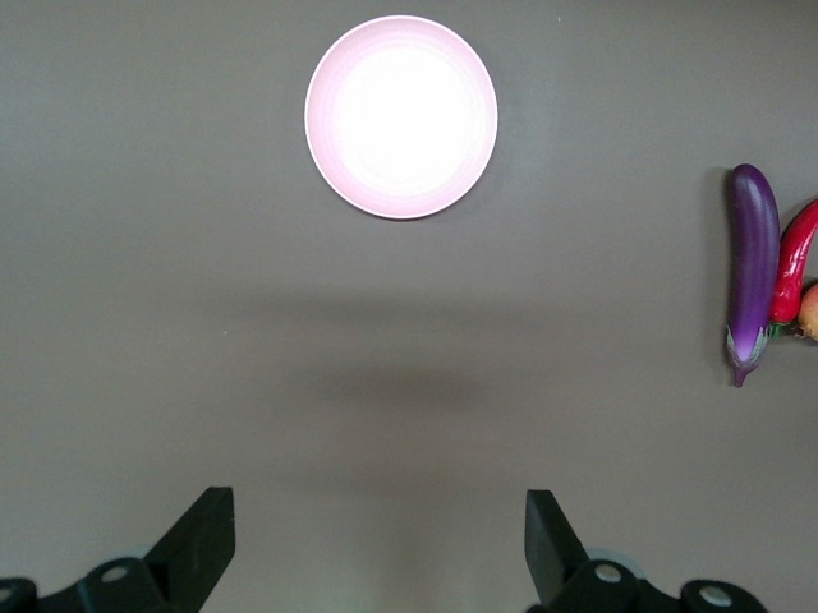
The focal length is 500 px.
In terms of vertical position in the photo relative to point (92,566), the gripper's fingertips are further up.
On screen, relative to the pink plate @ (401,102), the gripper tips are lower.
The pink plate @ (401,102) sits 44.9cm from the gripper's fingertips.
